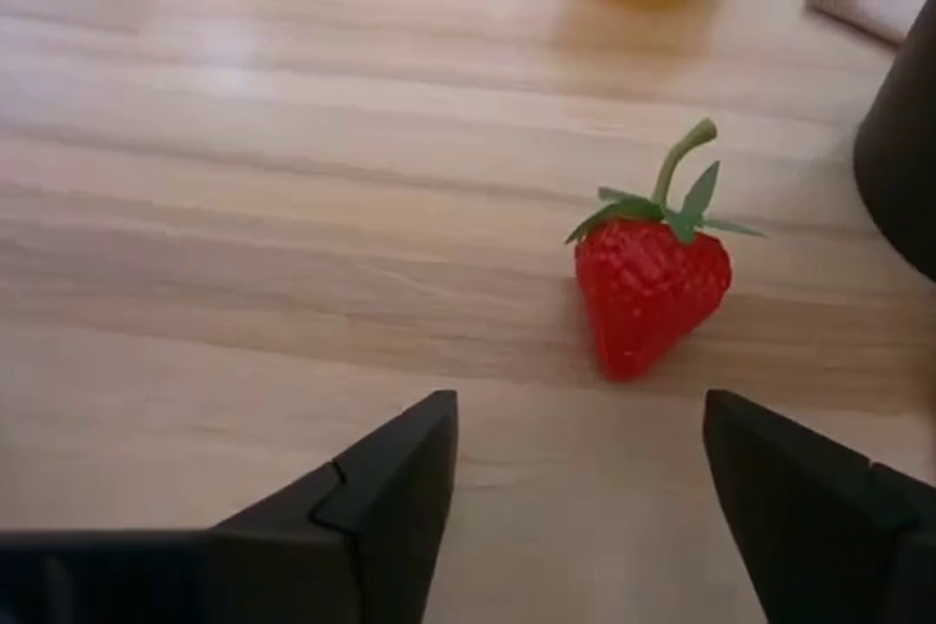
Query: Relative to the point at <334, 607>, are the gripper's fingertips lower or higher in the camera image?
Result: higher
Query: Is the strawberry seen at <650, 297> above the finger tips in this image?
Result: yes
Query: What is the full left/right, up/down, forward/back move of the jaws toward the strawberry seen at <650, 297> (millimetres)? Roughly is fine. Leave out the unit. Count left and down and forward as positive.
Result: [-12, -20, 9]
